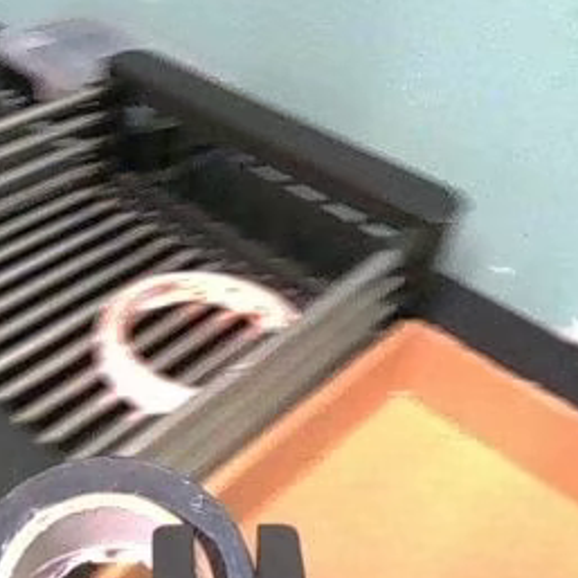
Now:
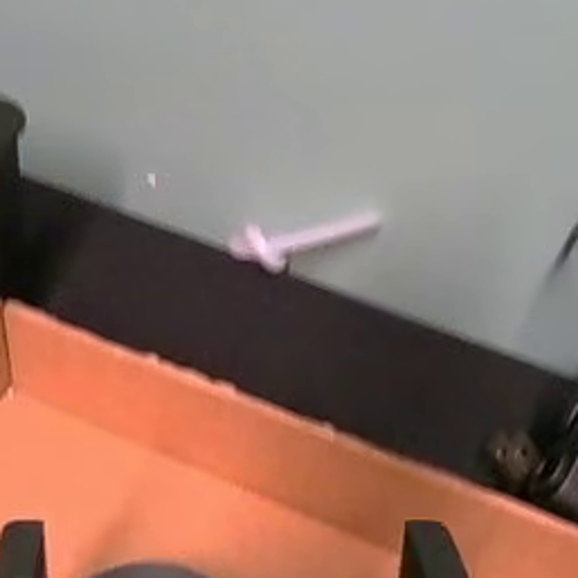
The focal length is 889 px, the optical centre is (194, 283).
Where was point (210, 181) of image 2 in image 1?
[557, 280]
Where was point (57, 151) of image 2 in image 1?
hidden
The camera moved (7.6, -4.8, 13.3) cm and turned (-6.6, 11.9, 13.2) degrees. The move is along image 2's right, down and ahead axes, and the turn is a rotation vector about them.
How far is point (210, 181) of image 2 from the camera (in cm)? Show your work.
Match in image 1: (557, 280)
Lens distortion: small
With the camera's turn undone = (557, 280) rotated by (6.6, -11.9, -13.2) degrees = (339, 122)
Parallax in x = 339 - 210 = 129 px
Pixels from centre = 339 - 194 = 145 px
Depth = (focal length * move right - pixels from centre * move ahead) / parallax = (889 * 7.6 - 145 * 13.3) / 129 = (6756.4 - 1928.5) / 129 = 4827.9 / 129 = 37.4 cm
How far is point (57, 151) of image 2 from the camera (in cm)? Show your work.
Match in image 1: hidden, so can't triangulate
Depth by eye ≈ 40.1 cm
